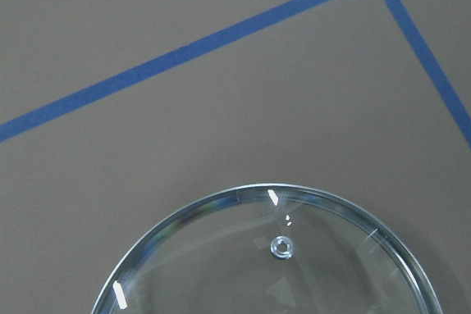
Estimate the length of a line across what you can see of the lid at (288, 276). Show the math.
Physical size ~ 16.6 cm
Endpoints: (110, 276), (425, 276)
Apparent size = 425 - 110 = 315 px
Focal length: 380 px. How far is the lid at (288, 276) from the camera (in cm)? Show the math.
Distance from the camera = focal length * physical size / apparent size = 380 * 16.6 / 315 = 20.0 cm
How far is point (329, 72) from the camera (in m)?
0.24
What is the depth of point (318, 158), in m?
0.23
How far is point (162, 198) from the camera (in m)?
0.22
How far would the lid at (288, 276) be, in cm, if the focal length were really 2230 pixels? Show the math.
Distance from the camera = focal length * physical size / apparent size = 2230 * 16.6 / 315 = 117.5 cm
